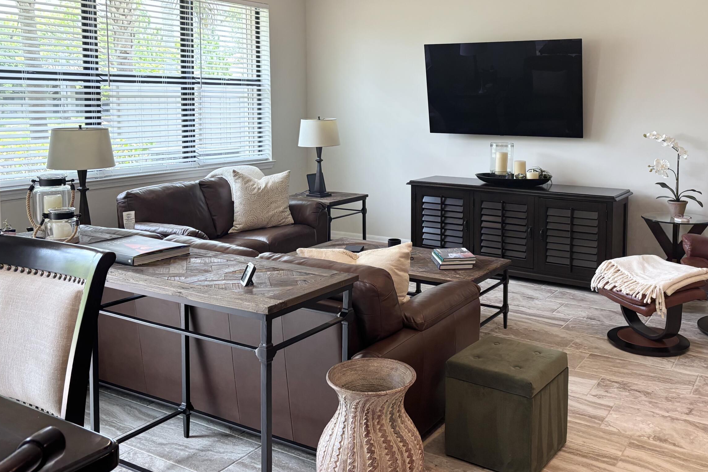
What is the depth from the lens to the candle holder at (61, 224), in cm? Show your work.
Edges: (43, 224), (79, 224)
True span across the line of sight ~ 16.2 cm
Span in pixels = 79 - 43 = 36 px
Focal length ~ 690 px
Depth = focal length * true span / span in pixels = 690 * 16.2 / 36 = 310.5 cm
